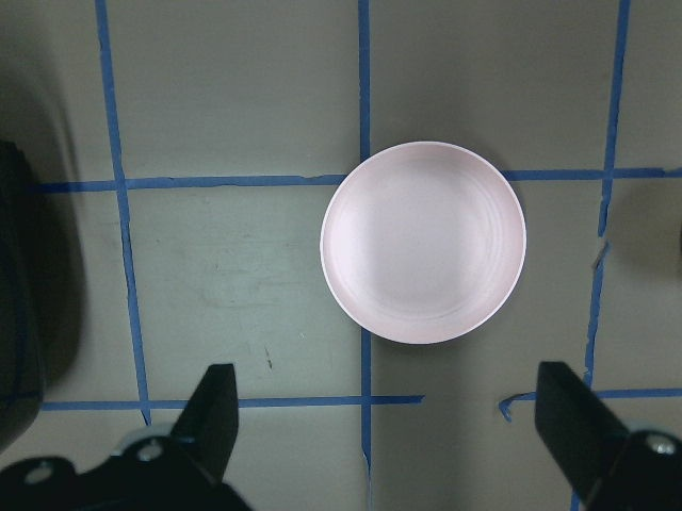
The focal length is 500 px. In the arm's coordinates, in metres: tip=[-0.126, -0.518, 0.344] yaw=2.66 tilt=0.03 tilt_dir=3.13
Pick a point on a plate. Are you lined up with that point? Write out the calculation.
Plate: at (422, 238)
Spot straight below the gripper: (358, 228)
Error right in the picture ≈ 0.062 m
Error up in the picture ≈ -0.011 m
Picture right, in the arm's axes = (cos(yaw), sin(yaw)) = (cos(2.66), sin(2.66)) = (-0.886, 0.463)
Picture up, in the arm's axes = (-sin(yaw), cos(yaw)) = (-0.463, -0.886)
Move = error right × picture right + error up × picture up = 0.062 × (-0.886, 0.463) + (-0.011) × (-0.463, -0.886) = (-0.050, 0.038) m
Target = tip + move = (-0.126, -0.518) + (-0.050, 0.038) = (-0.176, -0.480) m
Length of the move = √((-0.050)² + 0.038²) = 0.063 m
Lined up (within 0.02 m)? 0.063 ≥ 0.02, so no
